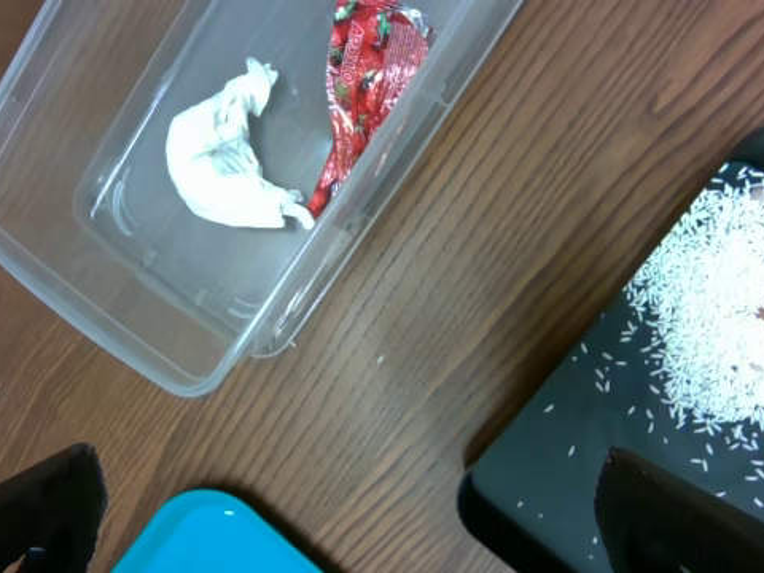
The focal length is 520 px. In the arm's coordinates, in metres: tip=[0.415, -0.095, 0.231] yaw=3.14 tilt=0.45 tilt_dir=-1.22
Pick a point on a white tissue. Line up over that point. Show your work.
White tissue: pixel (229, 196)
Going straight down, the gripper lands at: (410, 336)
Error right in the image ≈ -0.106 m
Error up in the image ≈ 0.086 m
Image right, in the arm's axes = (cos(yaw), sin(yaw)) = (cos(3.14), sin(3.14)) = (-1.000, 0.002)
Image up, in the arm's axes = (-sin(yaw), cos(yaw)) = (-0.002, -1.000)
Move = error right × image right + error up × image up = -0.106 × (-1.000, 0.002) + 0.086 × (-0.002, -1.000) = (0.106, -0.086) m
New position = tip + move = (0.415, -0.095) + (0.106, -0.086) = (0.521, -0.181) m
Distance to move = √(0.106² + (-0.086)²) = 0.136 m
Already lined up (within 0.02 m)? 0.136 ≥ 0.02, so no
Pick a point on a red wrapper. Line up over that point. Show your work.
Red wrapper: pixel (381, 29)
Going straight down, the gripper lands at: (410, 336)
Error right in the image ≈ -0.014 m
Error up in the image ≈ 0.177 m
Image right, in the arm's axes = (cos(yaw), sin(yaw)) = (cos(3.14), sin(3.14)) = (-1.000, 0.002)
Image up, in the arm's axes = (-sin(yaw), cos(yaw)) = (-0.002, -1.000)
Move = error right × image right + error up × image up = -0.014 × (-1.000, 0.002) + 0.177 × (-0.002, -1.000) = (0.014, -0.177) m
New position = tip + move = (0.415, -0.095) + (0.014, -0.177) = (0.429, -0.272) m
Distance to move = √(0.014² + (-0.177)²) = 0.178 m
Already lined up (within 0.02 m)? 0.178 ≥ 0.02, so no
